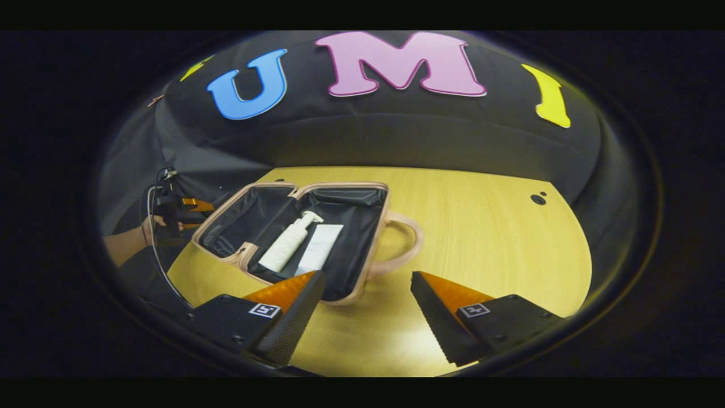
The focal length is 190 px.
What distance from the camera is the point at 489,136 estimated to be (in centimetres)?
35.1

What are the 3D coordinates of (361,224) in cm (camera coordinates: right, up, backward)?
(-0.5, -3.8, -37.0)

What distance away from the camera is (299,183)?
57.5 centimetres

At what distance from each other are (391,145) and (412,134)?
7.4cm

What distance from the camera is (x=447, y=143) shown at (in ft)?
1.355

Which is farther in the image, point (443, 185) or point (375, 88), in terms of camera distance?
point (443, 185)

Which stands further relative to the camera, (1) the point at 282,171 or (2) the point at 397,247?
(1) the point at 282,171

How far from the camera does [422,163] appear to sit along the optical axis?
0.502 m

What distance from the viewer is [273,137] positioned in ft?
1.634

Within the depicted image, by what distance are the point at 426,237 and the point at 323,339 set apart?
281mm

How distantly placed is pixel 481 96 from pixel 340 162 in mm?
476

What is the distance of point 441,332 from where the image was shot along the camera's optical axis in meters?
0.076

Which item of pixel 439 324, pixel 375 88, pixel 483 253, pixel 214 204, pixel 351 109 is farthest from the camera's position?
pixel 214 204

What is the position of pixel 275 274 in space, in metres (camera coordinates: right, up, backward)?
(-0.163, -0.139, -0.286)

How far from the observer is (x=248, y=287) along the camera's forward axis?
0.902 feet

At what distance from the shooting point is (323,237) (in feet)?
1.161

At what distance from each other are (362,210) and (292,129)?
1.138 ft

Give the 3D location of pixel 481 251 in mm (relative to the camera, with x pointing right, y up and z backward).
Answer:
(225, -94, -282)

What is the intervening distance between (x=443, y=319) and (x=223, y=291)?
42.0 cm

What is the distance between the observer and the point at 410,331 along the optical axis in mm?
200

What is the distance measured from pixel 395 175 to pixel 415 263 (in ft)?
1.015

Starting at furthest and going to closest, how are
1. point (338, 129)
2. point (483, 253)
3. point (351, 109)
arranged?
point (338, 129) → point (351, 109) → point (483, 253)

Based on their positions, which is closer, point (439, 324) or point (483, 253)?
point (439, 324)
